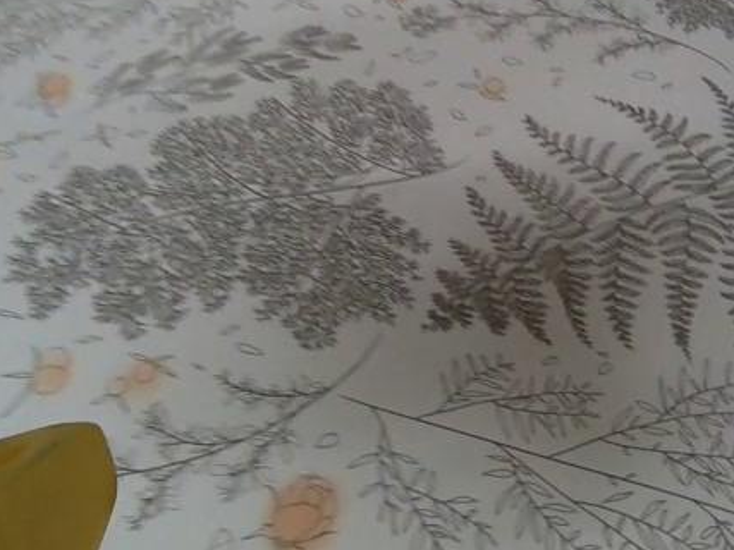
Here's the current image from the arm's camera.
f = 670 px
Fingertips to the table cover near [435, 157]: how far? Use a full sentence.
The distance from the fingertips to the table cover near [435, 157] is 0.161 meters.
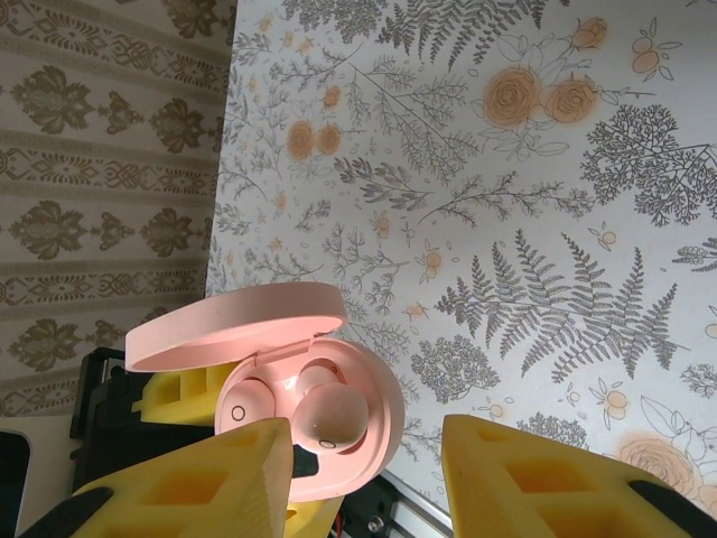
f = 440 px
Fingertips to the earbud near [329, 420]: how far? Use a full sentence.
The distance from the fingertips to the earbud near [329, 420] is 0.011 meters.
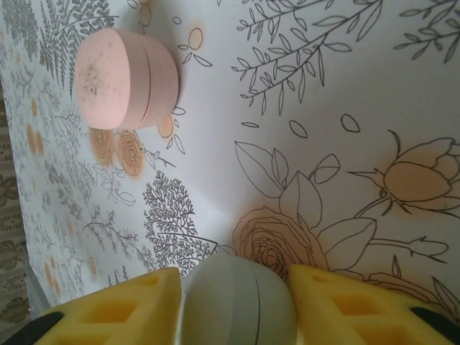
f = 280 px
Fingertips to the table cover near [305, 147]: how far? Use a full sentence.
The distance from the fingertips to the table cover near [305, 147] is 0.049 meters.
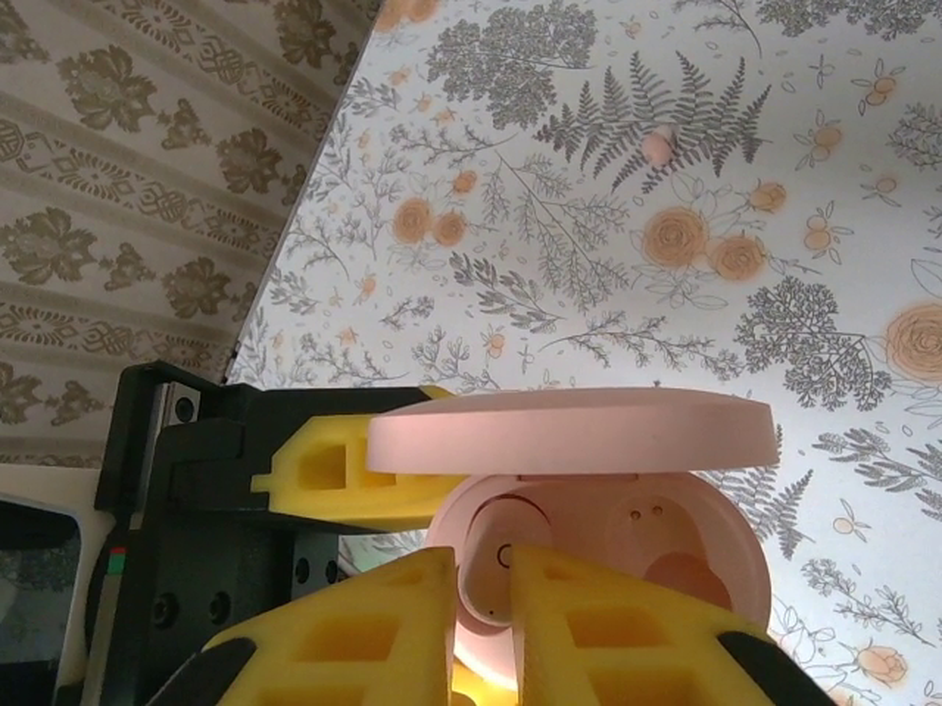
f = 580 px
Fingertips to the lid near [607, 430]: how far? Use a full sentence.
The distance from the fingertips to the lid near [607, 430] is 0.040 meters.
